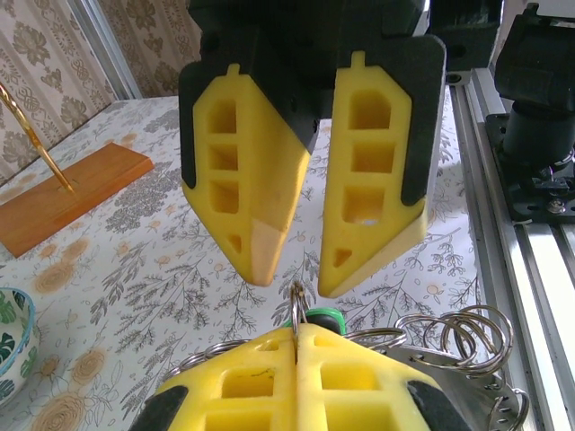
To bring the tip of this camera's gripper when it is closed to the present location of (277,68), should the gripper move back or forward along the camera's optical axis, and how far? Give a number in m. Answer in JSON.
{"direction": "forward", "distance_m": 0.022}

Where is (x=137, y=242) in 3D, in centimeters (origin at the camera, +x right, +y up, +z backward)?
(-17.8, -3.1, -40.7)

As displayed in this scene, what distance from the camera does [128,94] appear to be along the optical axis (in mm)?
818

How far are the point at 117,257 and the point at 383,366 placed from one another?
0.39 meters

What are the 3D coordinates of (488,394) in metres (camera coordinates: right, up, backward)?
(0.122, -0.110, -0.214)

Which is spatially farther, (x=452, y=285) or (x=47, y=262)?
(x=47, y=262)

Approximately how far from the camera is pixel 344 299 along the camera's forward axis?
11.83 inches

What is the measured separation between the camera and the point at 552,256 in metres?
0.30

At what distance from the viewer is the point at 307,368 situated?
69 mm

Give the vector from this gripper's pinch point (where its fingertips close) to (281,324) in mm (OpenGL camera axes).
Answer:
(-9, -57, -199)

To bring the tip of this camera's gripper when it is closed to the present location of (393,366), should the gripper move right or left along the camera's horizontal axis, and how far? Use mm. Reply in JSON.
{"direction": "right", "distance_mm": 19}

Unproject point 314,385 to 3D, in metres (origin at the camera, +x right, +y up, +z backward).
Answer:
(0.004, -0.031, -0.063)

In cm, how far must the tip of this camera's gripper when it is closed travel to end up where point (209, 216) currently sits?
4.6

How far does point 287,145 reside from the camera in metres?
0.13

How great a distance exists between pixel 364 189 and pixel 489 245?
281 mm

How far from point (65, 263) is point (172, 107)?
1.348 feet

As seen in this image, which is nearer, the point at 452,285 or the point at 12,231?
the point at 452,285

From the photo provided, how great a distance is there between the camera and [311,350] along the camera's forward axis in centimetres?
7.6

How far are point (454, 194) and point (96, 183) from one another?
467 millimetres

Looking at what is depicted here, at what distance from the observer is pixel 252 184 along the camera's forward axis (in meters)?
0.10

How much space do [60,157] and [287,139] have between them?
25.58 inches

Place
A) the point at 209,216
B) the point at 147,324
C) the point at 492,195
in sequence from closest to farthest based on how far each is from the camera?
the point at 209,216 < the point at 147,324 < the point at 492,195

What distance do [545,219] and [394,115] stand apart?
31.8 centimetres

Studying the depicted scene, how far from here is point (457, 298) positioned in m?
0.28

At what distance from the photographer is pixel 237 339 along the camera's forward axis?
288mm

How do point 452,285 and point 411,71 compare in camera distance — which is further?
point 452,285

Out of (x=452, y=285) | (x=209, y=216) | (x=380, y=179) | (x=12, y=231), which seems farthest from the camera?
(x=12, y=231)
